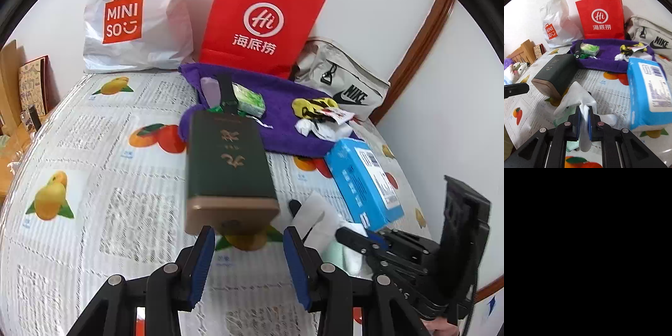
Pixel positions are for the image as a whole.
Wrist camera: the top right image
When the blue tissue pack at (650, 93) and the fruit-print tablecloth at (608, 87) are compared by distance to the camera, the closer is the blue tissue pack.
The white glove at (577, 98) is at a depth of 133 mm.
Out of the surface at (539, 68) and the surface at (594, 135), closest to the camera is the surface at (594, 135).
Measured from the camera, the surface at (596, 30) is 355 mm away.
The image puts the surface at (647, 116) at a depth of 80 mm.
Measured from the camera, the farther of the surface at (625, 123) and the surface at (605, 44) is the surface at (605, 44).
